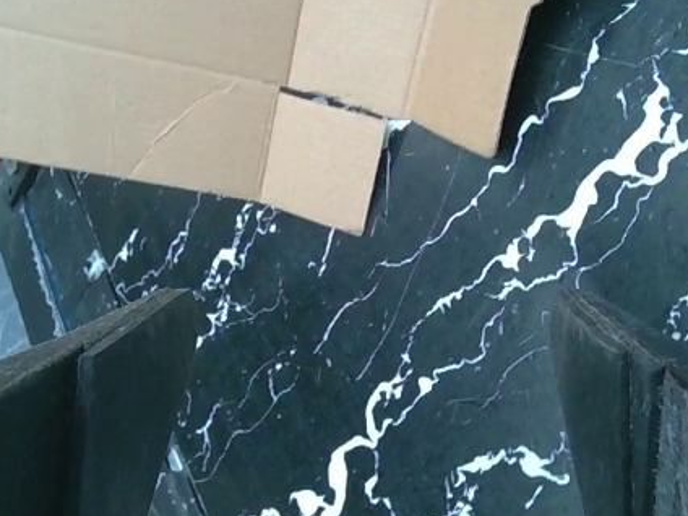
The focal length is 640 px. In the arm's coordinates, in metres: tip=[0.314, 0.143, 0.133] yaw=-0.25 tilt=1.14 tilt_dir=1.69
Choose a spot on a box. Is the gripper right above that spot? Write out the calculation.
Box: pixel (200, 12)
Spot straight below the gripper: (564, 306)
Gap right in the image ≈ -0.140 m
Gap up in the image ≈ 0.132 m
Image right, in the arm's axes = (cos(yaw), sin(yaw)) = (cos(-0.25), sin(-0.25)) = (0.969, -0.247)
Image up, in the arm's axes = (-sin(yaw), cos(yaw)) = (0.247, 0.969)
Move = gap right × image right + gap up × image up = -0.140 × (0.969, -0.247) + 0.132 × (0.247, 0.969) = (-0.103, 0.162) m
Target = tip + move = (0.314, 0.143) + (-0.103, 0.162) = (0.211, 0.305) m
Length of the move = √((-0.103)² + 0.162²) = 0.192 m
Lined up (within 0.02 m)? 0.192 ≥ 0.02, so no
